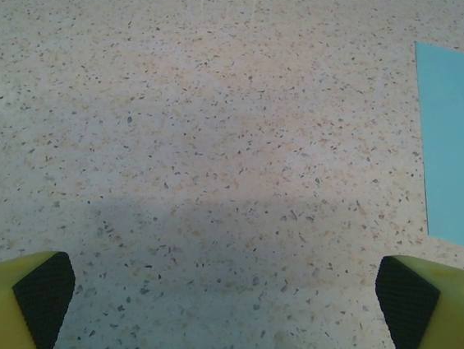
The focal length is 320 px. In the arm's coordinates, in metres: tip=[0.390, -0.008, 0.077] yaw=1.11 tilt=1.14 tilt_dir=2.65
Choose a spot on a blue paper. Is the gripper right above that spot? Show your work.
Blue paper: at (448, 74)
Where the gripper would land: (215, 316)
Gap right in the picture ≈ 0.186 m
Gap up in the picture ≈ 0.181 m
Picture right, in the arm's axes = (cos(yaw), sin(yaw)) = (cos(1.11), sin(1.11)) = (0.445, 0.896)
Picture up, in the arm's axes = (-sin(yaw), cos(yaw)) = (-0.896, 0.445)
Move = gap right * picture right + gap up * picture up = 0.186 * (0.445, 0.896) + 0.181 * (-0.896, 0.445) = (-0.079, 0.247) m
Target = tip + move = (0.390, -0.008) + (-0.079, 0.247) = (0.311, 0.239) m
Distance to move = sqrt((-0.079)^2 + 0.247^2) = 0.259 m
Lined up (within 0.02 m)? 0.259 >= 0.02, so no
